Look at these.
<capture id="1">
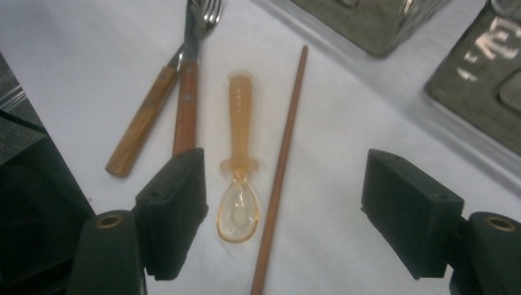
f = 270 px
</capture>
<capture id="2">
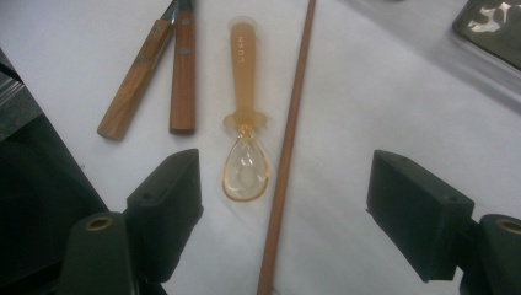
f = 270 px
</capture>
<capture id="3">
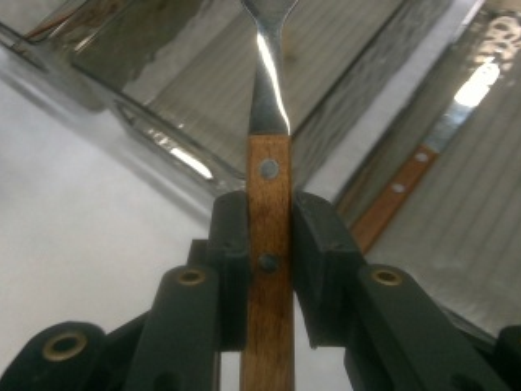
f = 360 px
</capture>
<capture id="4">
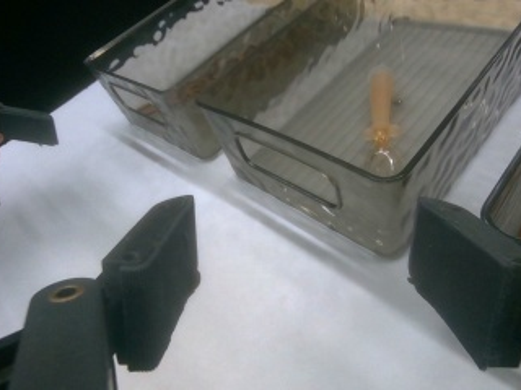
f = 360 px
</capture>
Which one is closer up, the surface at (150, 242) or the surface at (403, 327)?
the surface at (150, 242)

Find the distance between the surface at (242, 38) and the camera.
28.9 centimeters

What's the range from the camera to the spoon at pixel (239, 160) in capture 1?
18.9 centimeters

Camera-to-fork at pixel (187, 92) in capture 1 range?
21.3 centimeters

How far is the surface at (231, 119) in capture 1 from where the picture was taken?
20.1 centimeters

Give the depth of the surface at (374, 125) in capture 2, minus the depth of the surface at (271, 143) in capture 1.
-3.7 centimeters

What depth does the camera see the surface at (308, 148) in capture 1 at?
19.7 centimeters

